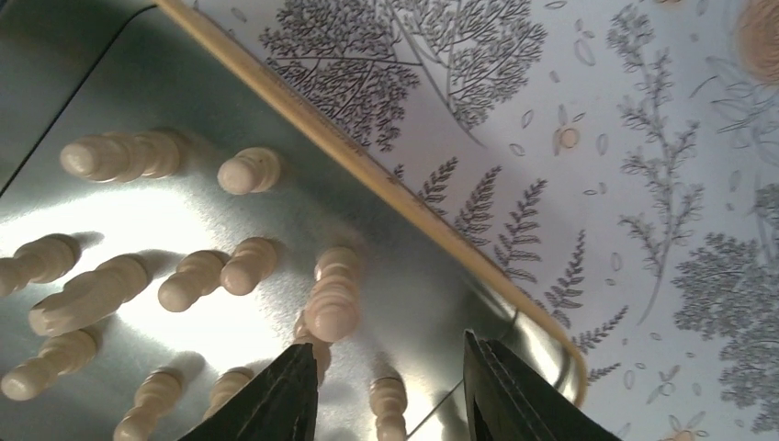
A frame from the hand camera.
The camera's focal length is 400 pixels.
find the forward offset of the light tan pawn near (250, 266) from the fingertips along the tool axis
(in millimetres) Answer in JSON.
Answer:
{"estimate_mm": 36}
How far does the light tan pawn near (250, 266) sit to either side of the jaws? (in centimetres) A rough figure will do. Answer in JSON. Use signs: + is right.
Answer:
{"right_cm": -5}
